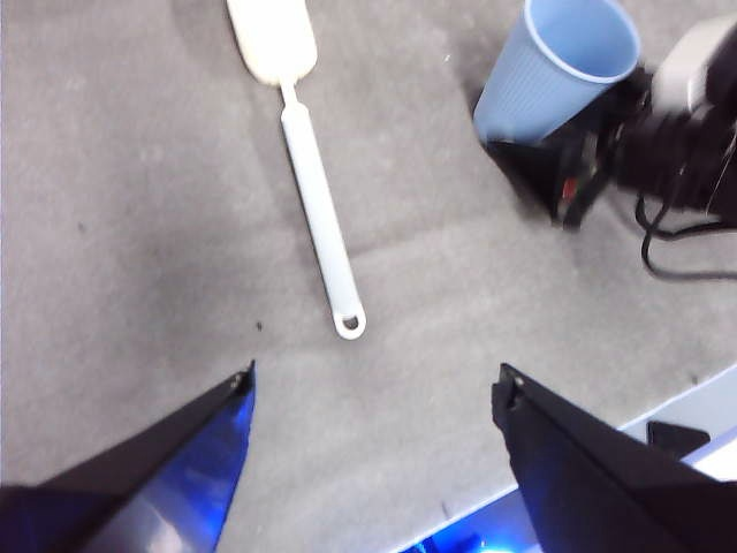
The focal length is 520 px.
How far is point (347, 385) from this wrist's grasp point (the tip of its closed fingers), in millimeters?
201

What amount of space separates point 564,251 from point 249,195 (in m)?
0.241

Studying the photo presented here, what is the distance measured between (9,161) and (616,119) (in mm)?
387

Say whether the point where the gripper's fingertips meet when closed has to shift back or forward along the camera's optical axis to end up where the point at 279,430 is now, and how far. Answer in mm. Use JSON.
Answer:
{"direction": "forward", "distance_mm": 176}

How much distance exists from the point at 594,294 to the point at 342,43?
28.3cm

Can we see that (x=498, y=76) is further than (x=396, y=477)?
Yes

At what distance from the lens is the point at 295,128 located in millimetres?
358

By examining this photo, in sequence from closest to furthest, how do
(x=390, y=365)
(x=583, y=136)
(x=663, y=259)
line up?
(x=390, y=365) < (x=583, y=136) < (x=663, y=259)

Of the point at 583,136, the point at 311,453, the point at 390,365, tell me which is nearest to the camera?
the point at 311,453

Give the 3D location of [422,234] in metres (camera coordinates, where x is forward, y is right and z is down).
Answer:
(0.381, 0.033, -0.031)

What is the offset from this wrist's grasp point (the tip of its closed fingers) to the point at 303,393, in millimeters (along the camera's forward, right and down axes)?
(187, -45, 44)

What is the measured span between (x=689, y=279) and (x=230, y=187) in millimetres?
365

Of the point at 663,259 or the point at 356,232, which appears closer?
the point at 356,232

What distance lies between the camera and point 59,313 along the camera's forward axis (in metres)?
0.301

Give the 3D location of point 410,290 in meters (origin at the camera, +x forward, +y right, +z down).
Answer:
(0.362, 0.023, 0.009)

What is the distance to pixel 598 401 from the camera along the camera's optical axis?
368 mm

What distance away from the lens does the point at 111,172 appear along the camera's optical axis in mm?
340

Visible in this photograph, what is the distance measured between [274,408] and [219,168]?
6.57 inches

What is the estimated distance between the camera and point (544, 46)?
323 millimetres

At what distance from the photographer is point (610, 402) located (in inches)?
14.56

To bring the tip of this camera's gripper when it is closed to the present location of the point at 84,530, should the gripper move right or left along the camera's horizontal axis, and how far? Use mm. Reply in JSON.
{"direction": "left", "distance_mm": 37}

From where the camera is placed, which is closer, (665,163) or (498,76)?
(665,163)

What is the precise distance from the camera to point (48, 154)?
334 mm

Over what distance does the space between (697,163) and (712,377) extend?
188 millimetres

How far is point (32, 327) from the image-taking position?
0.295 meters

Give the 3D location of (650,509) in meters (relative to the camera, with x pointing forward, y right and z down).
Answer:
(0.072, 0.038, 0.032)

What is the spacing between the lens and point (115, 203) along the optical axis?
33.3cm
